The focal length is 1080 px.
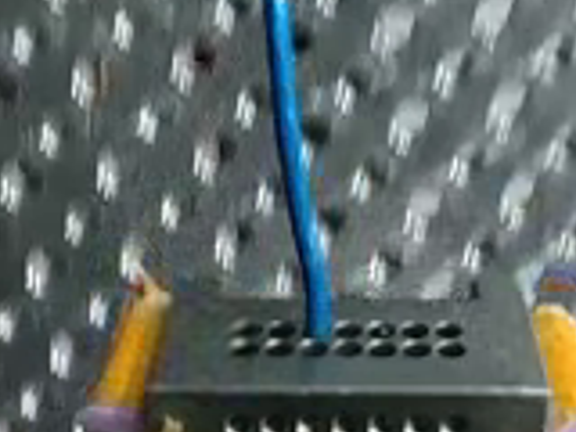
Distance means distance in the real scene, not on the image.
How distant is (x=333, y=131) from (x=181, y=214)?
36mm

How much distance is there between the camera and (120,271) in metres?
0.229

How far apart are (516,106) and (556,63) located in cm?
1.1

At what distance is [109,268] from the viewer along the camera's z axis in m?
0.229

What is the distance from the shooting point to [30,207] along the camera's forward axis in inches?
8.84

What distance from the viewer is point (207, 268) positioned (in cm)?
22.8

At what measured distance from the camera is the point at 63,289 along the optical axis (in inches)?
9.10

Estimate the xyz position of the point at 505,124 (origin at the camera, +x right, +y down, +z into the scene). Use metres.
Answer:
(0.044, -0.018, 0.214)

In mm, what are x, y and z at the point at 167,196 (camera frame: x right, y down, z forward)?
(-25, -4, 222)

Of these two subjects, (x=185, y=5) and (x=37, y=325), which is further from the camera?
(x=37, y=325)

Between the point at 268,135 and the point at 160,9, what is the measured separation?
1.28 inches

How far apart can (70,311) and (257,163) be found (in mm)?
52

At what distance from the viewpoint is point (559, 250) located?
22.3 centimetres

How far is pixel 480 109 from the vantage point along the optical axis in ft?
0.699

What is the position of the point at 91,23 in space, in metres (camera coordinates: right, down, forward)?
(-0.038, -0.037, 0.210)

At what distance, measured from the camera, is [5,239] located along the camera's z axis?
0.227 metres

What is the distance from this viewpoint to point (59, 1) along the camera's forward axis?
209mm

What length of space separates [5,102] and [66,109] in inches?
0.47

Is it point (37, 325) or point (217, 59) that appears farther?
point (37, 325)

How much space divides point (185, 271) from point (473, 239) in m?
0.061
